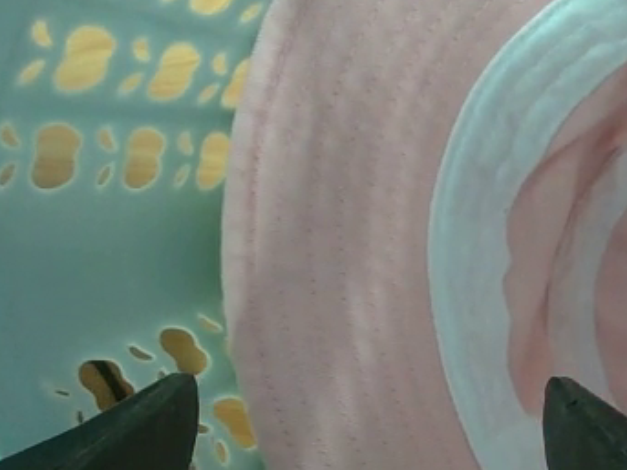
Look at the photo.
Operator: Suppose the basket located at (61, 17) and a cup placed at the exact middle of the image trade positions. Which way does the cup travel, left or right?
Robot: left
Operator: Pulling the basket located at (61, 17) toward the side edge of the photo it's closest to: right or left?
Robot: left
